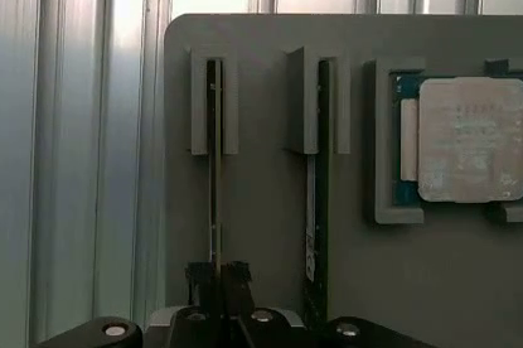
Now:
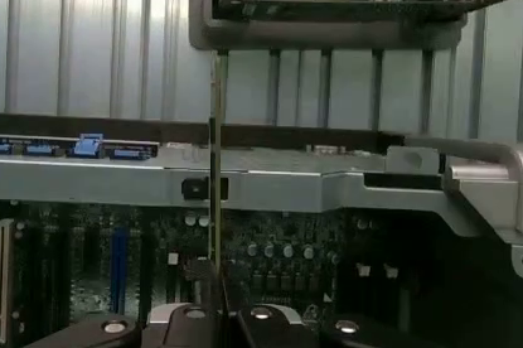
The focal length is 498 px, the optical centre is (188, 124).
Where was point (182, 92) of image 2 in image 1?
out of view
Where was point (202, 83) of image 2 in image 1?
out of view
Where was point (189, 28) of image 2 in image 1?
out of view
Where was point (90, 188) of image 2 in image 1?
out of view
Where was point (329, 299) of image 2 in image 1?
out of view
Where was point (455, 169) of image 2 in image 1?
out of view
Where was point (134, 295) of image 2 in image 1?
out of view
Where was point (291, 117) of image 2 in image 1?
out of view
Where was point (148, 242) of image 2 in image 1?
out of view
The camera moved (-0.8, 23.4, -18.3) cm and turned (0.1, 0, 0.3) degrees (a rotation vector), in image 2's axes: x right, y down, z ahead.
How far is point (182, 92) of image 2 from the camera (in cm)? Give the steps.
Same point in image 1: out of view, so can't triangulate
Estimated depth ≈ 37.5 cm
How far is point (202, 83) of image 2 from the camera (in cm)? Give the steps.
Same point in image 1: out of view, so can't triangulate
Estimated depth ≈ 37.6 cm
